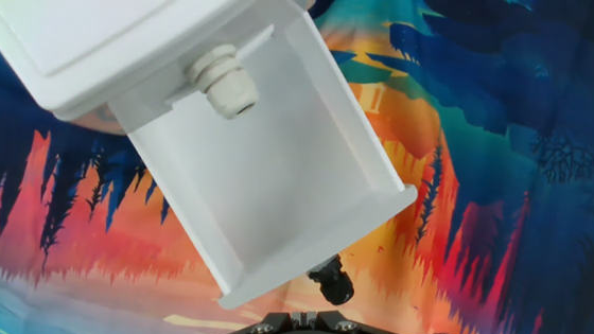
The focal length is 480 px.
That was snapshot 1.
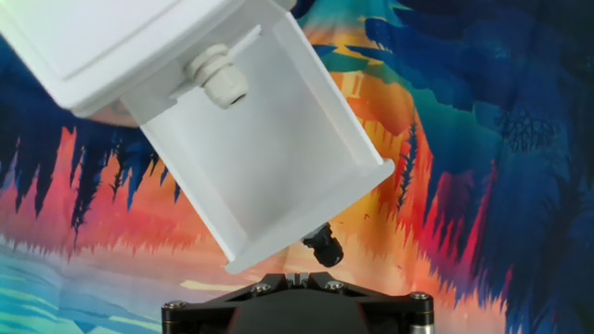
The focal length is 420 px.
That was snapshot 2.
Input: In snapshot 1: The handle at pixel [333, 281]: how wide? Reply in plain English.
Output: Looks like 2.4 cm.
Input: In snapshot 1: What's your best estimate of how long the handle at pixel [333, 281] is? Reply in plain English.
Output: 3.8 cm or so.
